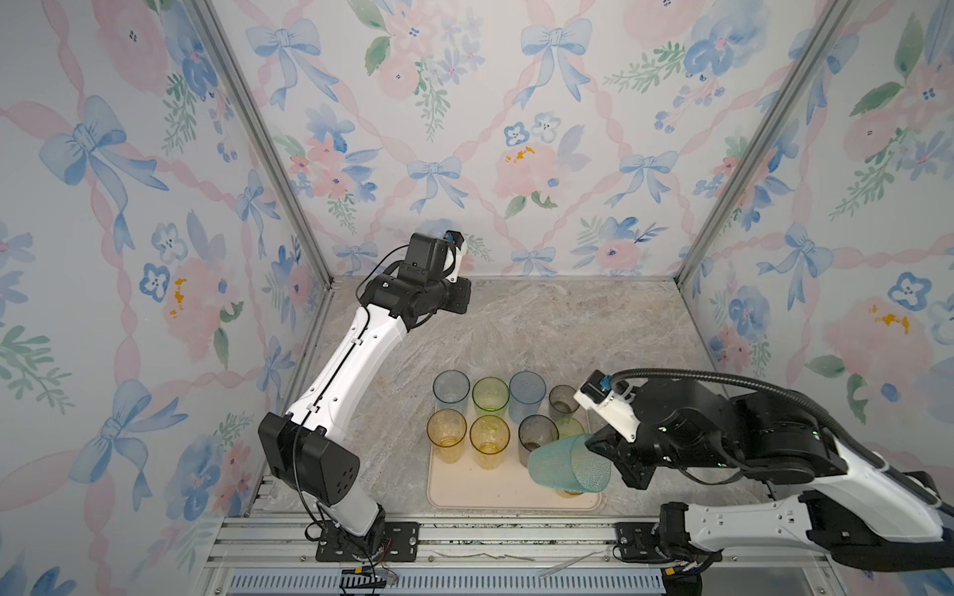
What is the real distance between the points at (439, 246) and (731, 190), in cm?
88.1
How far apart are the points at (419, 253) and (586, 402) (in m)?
0.328
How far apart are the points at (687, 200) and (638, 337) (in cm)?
41.9
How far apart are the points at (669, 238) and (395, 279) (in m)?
0.966
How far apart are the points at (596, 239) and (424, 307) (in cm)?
79.3
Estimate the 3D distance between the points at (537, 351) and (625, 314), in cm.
32.6
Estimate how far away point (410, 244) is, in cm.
57.8
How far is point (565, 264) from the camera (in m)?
1.259
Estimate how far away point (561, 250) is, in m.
1.213
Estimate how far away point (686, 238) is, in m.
1.171
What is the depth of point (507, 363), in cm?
104.3
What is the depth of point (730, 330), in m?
1.050
